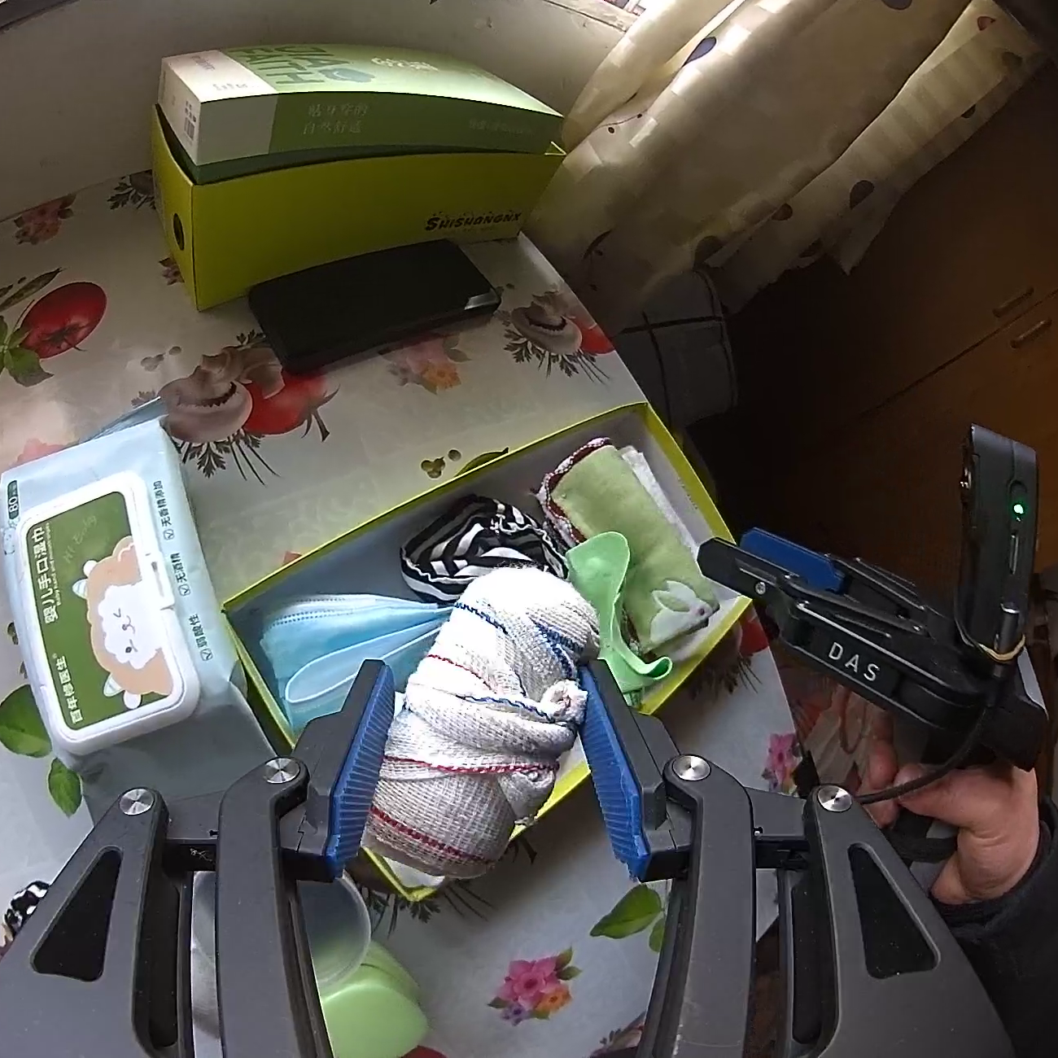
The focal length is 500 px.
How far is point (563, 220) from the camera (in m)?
0.368
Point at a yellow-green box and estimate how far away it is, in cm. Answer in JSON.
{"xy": [240, 233], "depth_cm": 21.8}
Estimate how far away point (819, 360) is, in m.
0.705
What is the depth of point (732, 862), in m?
0.055
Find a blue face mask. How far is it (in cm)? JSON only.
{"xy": [317, 640], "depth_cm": 20.1}
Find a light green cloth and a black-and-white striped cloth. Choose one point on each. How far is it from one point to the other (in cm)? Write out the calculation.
Light green cloth: pixel (597, 563), depth: about 25.2 cm
Black-and-white striped cloth: pixel (484, 534), depth: about 24.7 cm
Offset in the image plane: about 6.0 cm
Depth offset = 25.2 - 24.7 = 0.5 cm
Straight-line distance = sqrt(offset in the image plane^2 + depth offset^2) = sqrt(6.0^2 + 0.5^2) = 6.0 cm
